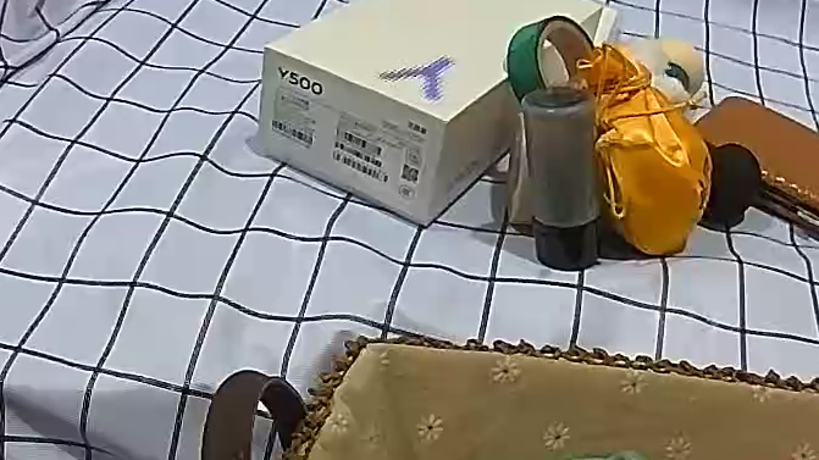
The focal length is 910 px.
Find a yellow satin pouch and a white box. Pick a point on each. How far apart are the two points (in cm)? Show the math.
Yellow satin pouch: pixel (656, 175), depth ≈ 34.8 cm
White box: pixel (385, 98), depth ≈ 35.9 cm
Gap across the image ≈ 11.2 cm
Depth gap = 35.9 - 34.8 = 1.1 cm
Total distance = √(gap across the image² + depth gap²) = √(11.2² + 1.1²) = 11.3 cm
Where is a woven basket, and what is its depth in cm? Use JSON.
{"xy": [411, 439], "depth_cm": 32.5}
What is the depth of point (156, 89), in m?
0.443
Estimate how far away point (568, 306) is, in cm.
34.6
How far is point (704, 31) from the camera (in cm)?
56.7
